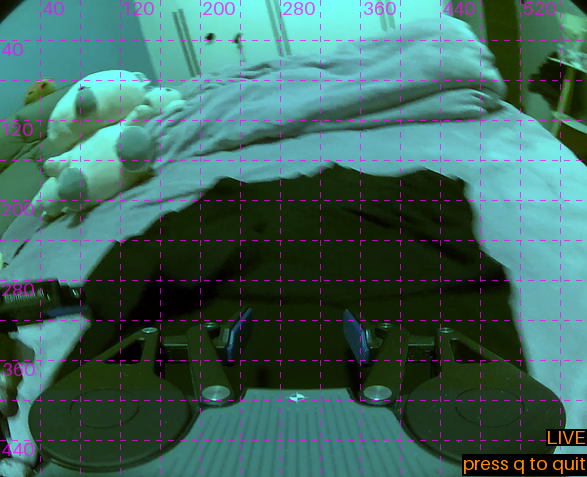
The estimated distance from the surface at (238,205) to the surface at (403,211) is 21.0 cm.
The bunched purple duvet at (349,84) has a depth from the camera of 53.5 cm.
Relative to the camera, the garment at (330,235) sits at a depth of 27.3 cm.
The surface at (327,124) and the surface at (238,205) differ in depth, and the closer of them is the surface at (238,205).
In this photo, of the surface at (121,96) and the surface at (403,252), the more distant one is the surface at (121,96).
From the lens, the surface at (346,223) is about 28.1 cm away.
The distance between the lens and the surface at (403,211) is 27.3 cm.
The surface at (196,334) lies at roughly 8.7 cm from the camera.
